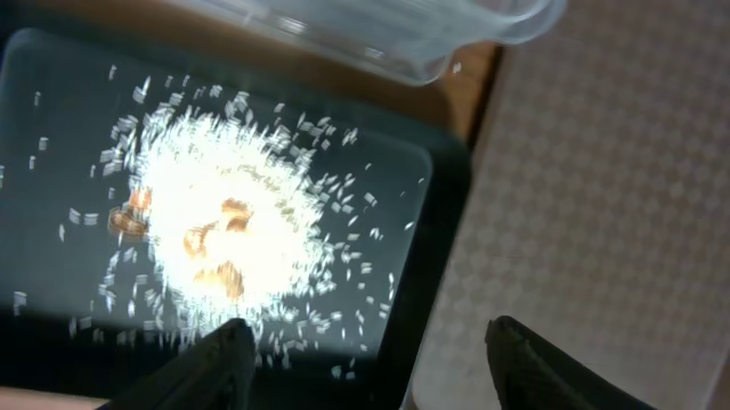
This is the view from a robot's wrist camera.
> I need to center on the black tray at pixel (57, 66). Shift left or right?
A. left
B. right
A. left
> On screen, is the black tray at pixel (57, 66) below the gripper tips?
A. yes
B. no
B. no
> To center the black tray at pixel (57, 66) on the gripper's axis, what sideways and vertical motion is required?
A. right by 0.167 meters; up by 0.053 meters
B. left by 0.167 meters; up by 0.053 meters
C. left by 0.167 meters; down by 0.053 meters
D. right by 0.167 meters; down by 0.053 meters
B. left by 0.167 meters; up by 0.053 meters
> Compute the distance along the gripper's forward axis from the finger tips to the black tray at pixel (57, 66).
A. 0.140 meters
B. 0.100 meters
A. 0.140 meters
